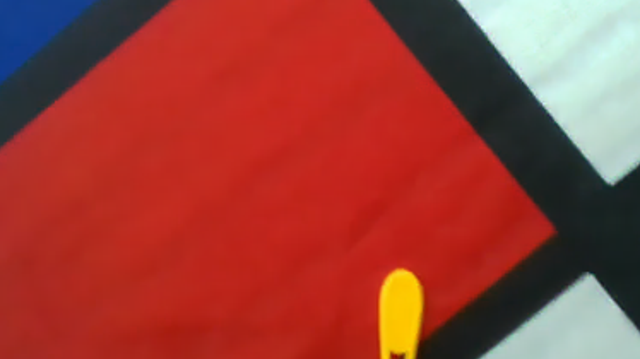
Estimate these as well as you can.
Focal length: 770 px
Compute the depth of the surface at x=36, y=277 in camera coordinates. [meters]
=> 0.335
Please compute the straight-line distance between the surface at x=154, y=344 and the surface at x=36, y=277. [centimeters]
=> 5.7
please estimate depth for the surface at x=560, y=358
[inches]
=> 11.8
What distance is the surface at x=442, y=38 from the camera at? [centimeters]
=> 30.5
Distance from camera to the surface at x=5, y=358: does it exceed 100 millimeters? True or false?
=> true
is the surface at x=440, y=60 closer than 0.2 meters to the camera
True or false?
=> false
